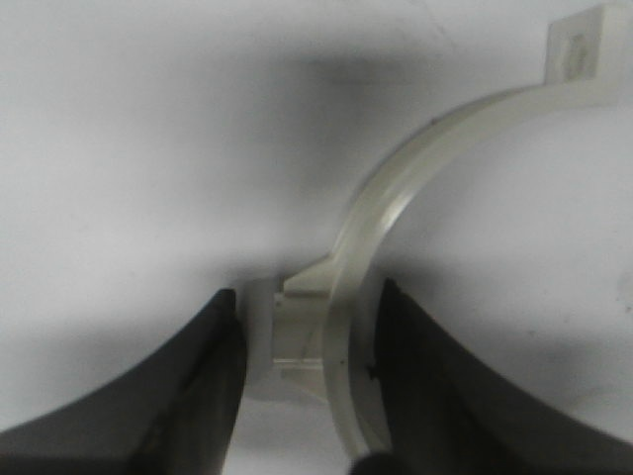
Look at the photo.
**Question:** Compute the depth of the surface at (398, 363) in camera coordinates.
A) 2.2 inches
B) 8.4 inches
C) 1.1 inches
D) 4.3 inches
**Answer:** D

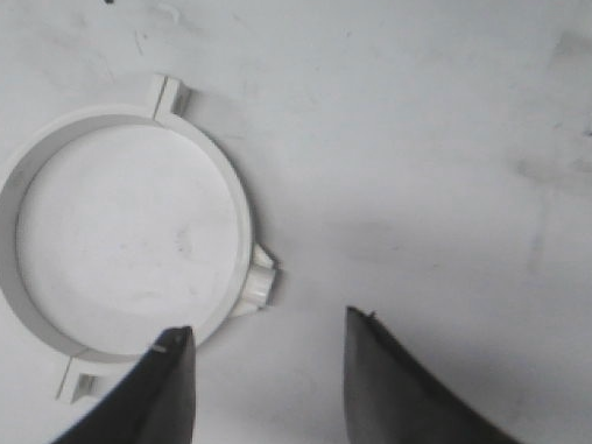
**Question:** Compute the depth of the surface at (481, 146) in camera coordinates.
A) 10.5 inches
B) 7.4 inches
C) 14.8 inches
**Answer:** A

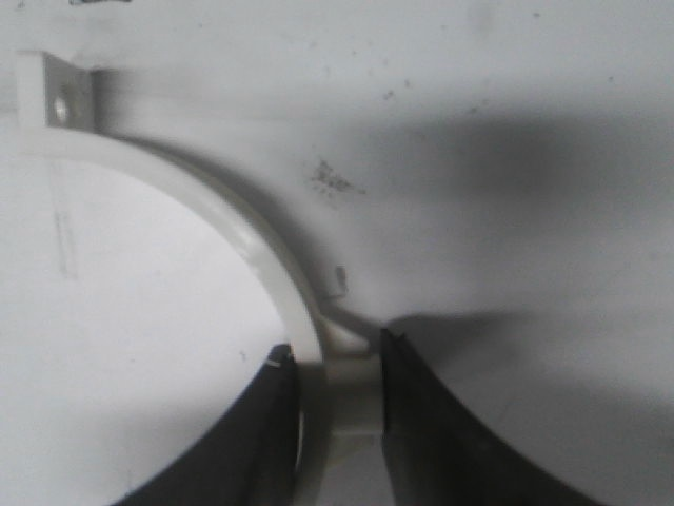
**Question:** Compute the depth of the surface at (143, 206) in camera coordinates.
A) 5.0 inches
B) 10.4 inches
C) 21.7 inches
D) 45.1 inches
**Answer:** A

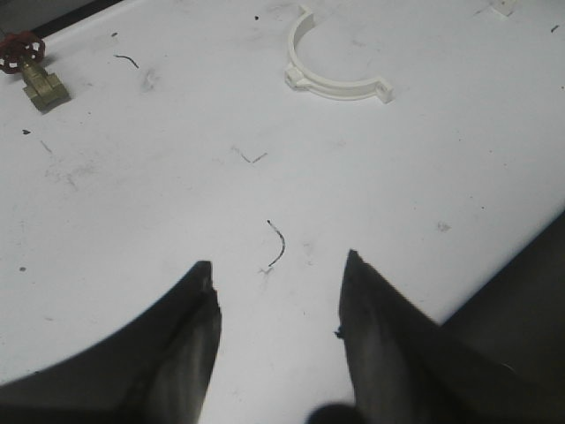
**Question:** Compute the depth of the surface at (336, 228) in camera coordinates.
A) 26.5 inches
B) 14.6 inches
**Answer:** B

